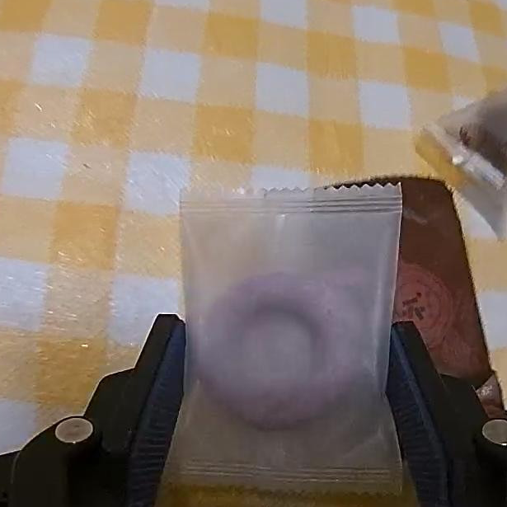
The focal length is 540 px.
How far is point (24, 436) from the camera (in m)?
0.14
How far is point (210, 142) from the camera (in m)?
0.20
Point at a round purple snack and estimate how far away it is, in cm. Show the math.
Position in the image: (281, 354)
Endpoints: (198, 351), (363, 351)
Size in pixels = 363 − 198 = 165 px
True size ≈ 3.7 cm
Depth = focal length × true size / size in pixels = 540 × 3.7 / 165 = 12.1 cm
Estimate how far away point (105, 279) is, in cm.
16.8
